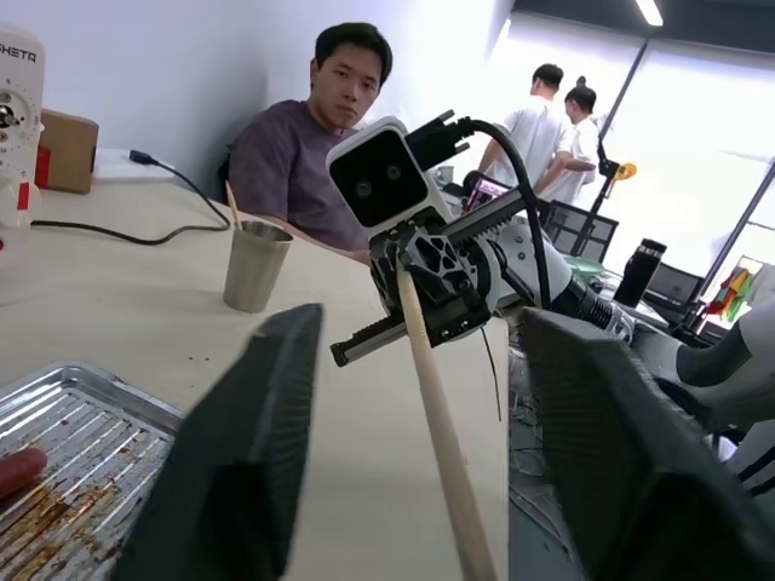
> When the cup and the sausage are slid together sideways, which edge of the cup makes contact, left or right?
Left.
> Seen from the camera, does reaching the sausage from its right put the hand between the cup and the sausage?
Yes.
> Moving straight at a fixed speed, which of the sausage or the cup would take the camera fewer seconds to touch?
The sausage.
